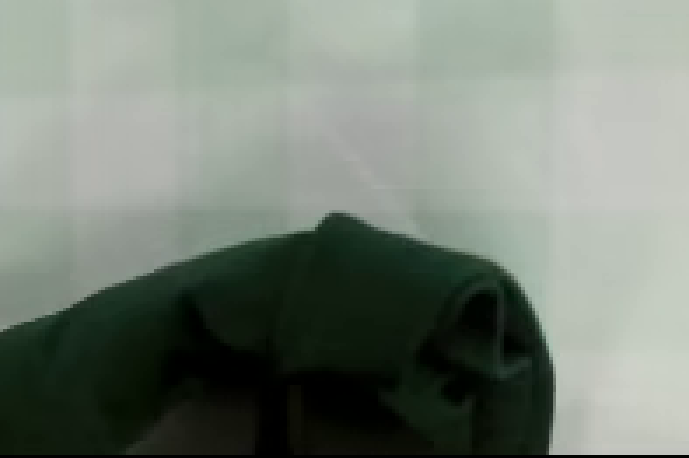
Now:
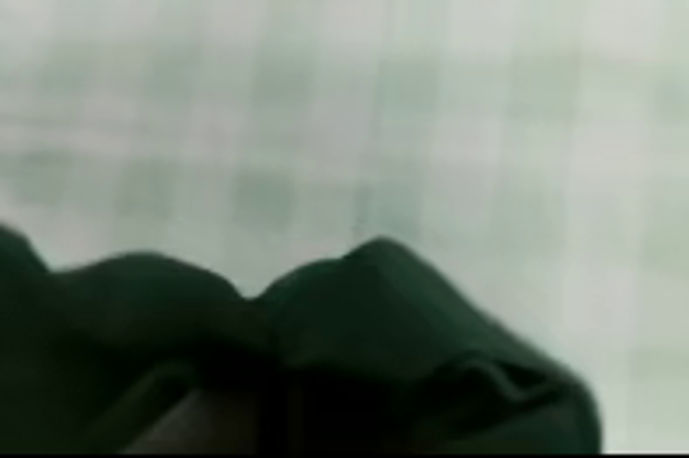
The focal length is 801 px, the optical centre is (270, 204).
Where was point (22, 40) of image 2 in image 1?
out of view
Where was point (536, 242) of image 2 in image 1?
[504, 96]
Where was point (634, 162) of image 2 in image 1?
out of view
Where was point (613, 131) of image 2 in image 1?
out of view
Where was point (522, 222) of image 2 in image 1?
[475, 61]
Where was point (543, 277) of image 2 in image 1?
[522, 159]
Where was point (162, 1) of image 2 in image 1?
out of view
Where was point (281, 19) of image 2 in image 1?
out of view
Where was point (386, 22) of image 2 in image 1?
out of view
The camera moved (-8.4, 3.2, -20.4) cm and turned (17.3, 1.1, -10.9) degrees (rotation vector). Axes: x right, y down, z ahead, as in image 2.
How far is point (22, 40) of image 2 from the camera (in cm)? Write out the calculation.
In image 1: out of view, so can't triangulate
Depth by eye ≈ 57.0 cm
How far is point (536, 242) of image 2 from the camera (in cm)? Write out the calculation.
In image 1: (504, 96)
Lens distortion: small
Corrected for the turn = (504, 96) rotated by (-17.3, -1.1, 10.9) degrees = (483, 384)
Disparity in y = 384 − 242 = 142 px
Pixels from centre = 384 − 204 = 180 px
Depth = (focal length × move down − pixels from centre × move ahead) / disparity = (801 × 3.2 − 180 × (-20.4)) / 142 = (2563.2 − (-3672)) / 142 = 6235.2 / 142 = 43.9 cm
